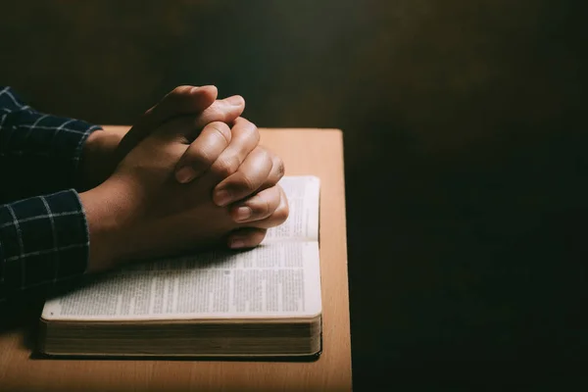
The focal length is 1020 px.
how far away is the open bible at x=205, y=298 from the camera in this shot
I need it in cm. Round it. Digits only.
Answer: 73
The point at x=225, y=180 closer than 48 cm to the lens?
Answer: Nope
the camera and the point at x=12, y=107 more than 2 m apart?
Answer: Nope
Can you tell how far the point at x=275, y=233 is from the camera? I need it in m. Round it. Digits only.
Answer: 0.82
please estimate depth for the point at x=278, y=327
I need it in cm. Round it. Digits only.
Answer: 71
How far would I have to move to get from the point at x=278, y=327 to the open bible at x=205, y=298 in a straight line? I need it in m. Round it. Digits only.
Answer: 0.06
